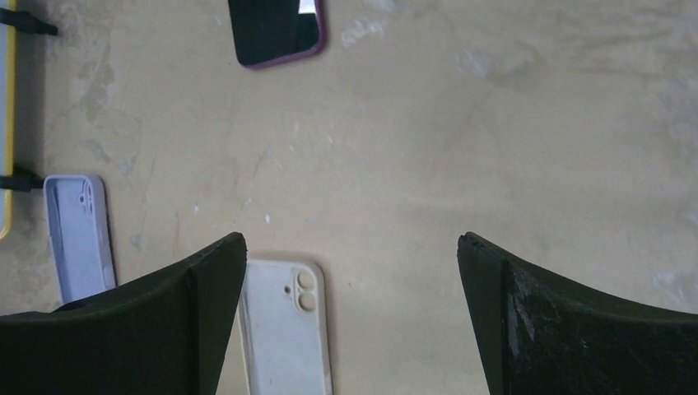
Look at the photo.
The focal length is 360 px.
With the gripper as reference, the phone @ <277, 25> sits to the left.
Lining my fingers up with the lilac case @ <73, 191> takes a sideways move of 10.9 in left.
